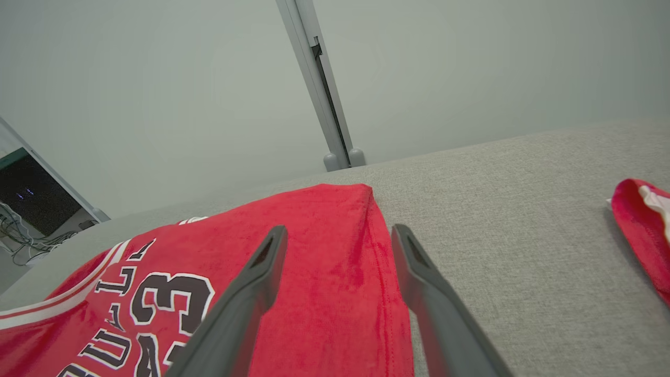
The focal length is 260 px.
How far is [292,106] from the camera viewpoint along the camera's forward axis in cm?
62.2

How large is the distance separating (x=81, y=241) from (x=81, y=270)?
0.976ft

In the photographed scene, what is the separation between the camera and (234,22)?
1.715 feet

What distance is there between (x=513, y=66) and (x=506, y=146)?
1.111 feet

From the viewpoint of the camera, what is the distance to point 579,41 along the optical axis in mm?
460

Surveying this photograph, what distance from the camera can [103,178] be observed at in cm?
85.4

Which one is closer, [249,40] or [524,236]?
[524,236]

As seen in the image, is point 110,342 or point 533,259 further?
point 110,342

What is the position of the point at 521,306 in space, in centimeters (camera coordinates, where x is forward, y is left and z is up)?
(15.0, -11.0, -5.7)

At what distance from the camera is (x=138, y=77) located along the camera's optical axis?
62.0 cm

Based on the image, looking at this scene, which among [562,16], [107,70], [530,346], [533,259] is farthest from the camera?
[107,70]

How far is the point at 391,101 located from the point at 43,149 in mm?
1104

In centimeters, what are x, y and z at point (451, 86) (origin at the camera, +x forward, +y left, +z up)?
(54.5, -24.8, 26.4)

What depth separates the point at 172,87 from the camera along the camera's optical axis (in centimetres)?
62.6

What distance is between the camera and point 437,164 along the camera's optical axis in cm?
30.6

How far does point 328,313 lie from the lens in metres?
0.173

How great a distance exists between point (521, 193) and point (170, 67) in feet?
2.419

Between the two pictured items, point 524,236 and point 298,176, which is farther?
point 298,176

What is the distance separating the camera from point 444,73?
532mm

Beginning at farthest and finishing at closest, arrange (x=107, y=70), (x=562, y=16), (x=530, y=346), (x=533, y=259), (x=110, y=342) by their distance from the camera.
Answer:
(x=107, y=70)
(x=562, y=16)
(x=110, y=342)
(x=533, y=259)
(x=530, y=346)

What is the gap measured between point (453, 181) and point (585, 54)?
49.9cm

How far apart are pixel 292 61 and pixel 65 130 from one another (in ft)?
2.446

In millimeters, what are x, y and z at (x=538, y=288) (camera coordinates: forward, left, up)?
(154, -124, -48)
